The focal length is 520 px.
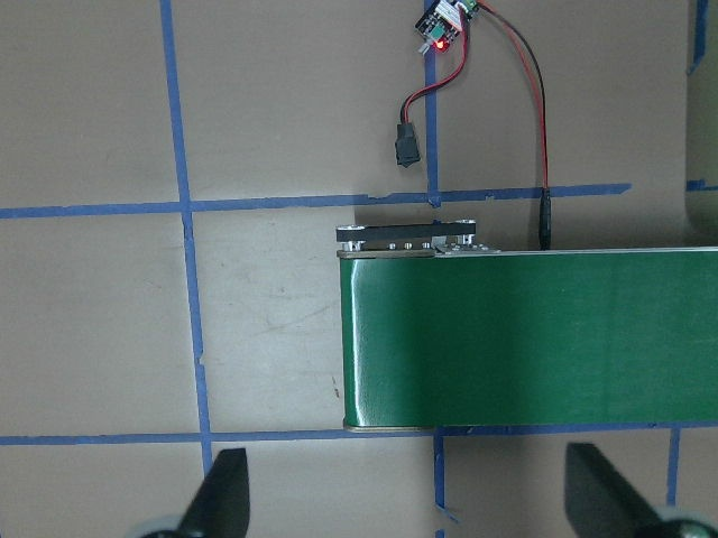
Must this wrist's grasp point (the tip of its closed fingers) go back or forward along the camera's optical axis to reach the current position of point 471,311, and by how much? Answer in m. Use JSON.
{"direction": "forward", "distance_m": 0.272}

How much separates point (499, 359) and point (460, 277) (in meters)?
0.078

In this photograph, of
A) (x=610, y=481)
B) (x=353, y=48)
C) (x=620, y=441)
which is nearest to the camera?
(x=610, y=481)

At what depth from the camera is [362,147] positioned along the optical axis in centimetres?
49.4

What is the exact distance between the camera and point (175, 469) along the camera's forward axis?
0.551 m

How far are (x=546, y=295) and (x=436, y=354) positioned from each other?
0.339 ft

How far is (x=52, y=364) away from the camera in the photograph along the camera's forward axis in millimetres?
536

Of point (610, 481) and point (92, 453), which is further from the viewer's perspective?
point (92, 453)

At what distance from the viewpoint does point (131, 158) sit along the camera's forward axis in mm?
501

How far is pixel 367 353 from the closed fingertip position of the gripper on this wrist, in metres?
0.282

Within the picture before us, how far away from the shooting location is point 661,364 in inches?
17.16

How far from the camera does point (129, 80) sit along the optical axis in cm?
49.0

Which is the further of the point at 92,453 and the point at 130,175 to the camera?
the point at 92,453

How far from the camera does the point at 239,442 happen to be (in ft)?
1.784

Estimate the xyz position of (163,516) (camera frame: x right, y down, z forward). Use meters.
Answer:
(-0.217, 0.269, 0.561)

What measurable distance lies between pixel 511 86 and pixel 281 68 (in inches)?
8.45

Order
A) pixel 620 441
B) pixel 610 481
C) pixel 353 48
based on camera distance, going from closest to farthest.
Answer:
pixel 610 481 < pixel 353 48 < pixel 620 441

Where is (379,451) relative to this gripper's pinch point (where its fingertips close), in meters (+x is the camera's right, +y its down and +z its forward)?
(0.005, 0.133, 0.381)

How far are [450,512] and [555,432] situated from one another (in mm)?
140

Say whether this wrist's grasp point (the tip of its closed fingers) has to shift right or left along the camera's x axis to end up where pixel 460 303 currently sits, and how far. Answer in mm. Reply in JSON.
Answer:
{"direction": "right", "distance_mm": 68}

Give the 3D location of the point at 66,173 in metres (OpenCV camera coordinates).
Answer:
(-0.290, -0.093, 0.505)

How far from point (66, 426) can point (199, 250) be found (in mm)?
241

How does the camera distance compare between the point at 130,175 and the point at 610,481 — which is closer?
the point at 610,481

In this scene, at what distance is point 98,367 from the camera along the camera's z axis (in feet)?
1.756

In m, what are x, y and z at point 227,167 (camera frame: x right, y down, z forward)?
(-0.132, -0.097, 0.500)

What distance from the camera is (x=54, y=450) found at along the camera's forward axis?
55.2 centimetres

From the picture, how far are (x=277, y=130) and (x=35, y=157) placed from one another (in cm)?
23.9
